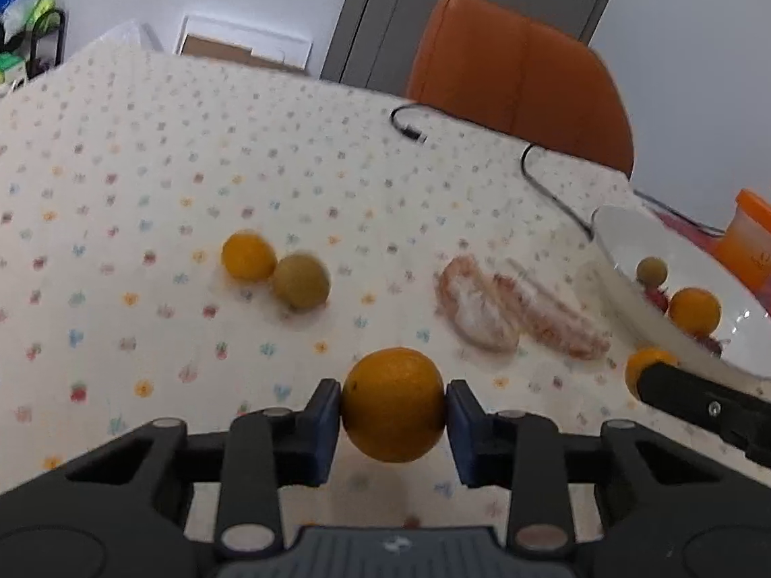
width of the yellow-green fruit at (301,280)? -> It's about 2.7 centimetres across.
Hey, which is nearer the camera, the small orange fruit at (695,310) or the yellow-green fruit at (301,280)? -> The yellow-green fruit sits closer.
